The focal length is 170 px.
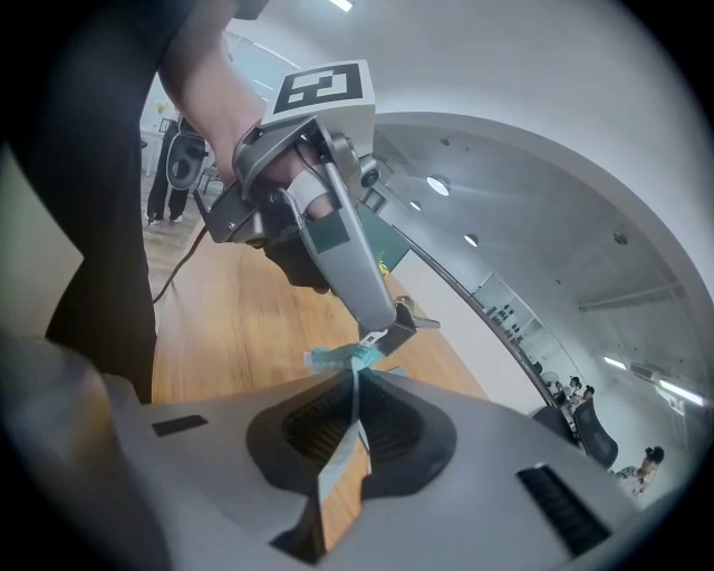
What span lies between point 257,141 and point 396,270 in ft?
3.468

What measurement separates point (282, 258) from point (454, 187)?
4.926m

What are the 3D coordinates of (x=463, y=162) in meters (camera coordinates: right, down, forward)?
(2.184, -2.567, 2.711)

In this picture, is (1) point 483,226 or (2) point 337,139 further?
(1) point 483,226

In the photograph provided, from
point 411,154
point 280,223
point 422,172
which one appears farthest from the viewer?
point 422,172

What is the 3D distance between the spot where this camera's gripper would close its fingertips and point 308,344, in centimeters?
25.2

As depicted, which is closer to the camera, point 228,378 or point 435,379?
point 228,378

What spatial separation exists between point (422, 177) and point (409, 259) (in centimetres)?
451.8

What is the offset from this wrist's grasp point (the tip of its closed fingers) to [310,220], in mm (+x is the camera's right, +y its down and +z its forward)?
(-26, -98, 3)

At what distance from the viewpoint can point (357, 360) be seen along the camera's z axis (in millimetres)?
99

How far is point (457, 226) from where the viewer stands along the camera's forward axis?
4142 millimetres

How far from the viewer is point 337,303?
49.9 cm

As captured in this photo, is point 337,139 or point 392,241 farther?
point 392,241

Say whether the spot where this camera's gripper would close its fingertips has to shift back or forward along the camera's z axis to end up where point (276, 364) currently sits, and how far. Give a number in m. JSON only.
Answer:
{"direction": "forward", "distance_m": 0.149}

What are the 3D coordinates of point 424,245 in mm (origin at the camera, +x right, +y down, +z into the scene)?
(2081, -1252, 5046)

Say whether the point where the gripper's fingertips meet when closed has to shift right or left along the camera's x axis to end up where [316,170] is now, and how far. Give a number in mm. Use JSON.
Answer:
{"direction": "left", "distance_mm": 22}

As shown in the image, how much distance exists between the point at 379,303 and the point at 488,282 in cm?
584.9

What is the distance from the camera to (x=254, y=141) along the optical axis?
0.284ft

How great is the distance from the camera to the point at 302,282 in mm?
156

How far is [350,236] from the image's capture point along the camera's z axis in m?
0.105

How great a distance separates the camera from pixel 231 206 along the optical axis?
0.371 ft

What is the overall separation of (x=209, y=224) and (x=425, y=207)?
208.13 inches

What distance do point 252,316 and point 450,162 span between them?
446.1 cm

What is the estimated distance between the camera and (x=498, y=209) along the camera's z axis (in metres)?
3.083

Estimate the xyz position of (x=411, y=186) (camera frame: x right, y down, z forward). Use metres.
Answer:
(1.576, -2.962, 4.516)

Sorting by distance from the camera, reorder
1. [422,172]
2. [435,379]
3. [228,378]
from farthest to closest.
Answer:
[422,172] → [435,379] → [228,378]

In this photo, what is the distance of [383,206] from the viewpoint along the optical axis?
4998mm
